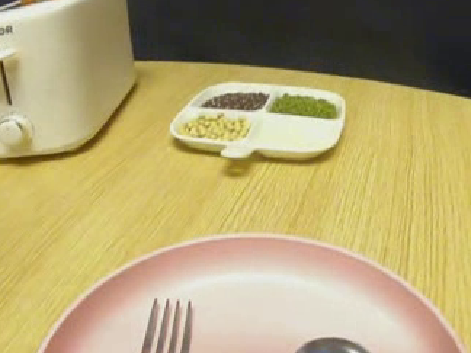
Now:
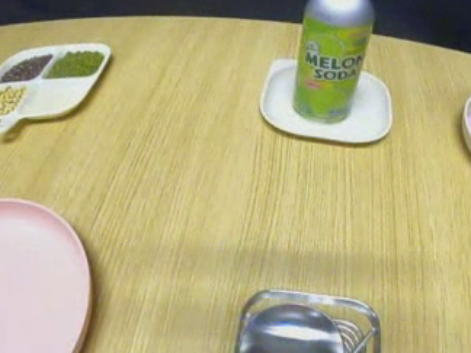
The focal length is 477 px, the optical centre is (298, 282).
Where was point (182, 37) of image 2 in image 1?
[409, 104]
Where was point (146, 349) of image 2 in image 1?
out of view
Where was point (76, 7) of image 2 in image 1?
[256, 64]
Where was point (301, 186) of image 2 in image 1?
out of view
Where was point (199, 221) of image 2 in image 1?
out of view
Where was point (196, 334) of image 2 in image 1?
out of view
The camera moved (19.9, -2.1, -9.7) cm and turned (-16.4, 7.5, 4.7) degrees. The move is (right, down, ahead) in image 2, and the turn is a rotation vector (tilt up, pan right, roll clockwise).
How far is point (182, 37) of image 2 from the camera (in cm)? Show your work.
In image 1: (409, 104)
Lens distortion: too large to triangulate
Depth by eye ≈ 54.7 cm
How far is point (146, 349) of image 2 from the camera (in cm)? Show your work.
In image 1: out of view, so can't triangulate
Depth by eye ≈ 32.8 cm
